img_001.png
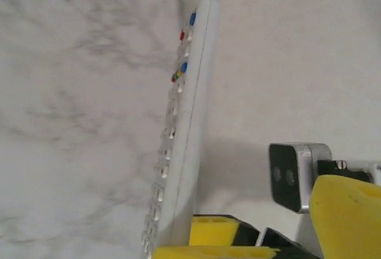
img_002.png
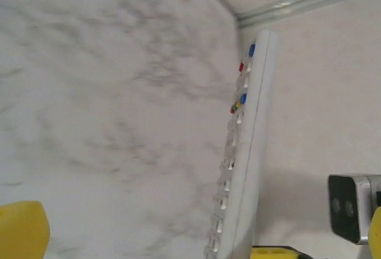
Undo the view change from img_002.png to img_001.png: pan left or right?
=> Left.
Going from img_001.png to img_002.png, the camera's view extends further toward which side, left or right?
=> Left.
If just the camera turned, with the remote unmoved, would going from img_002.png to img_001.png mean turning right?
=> Yes.
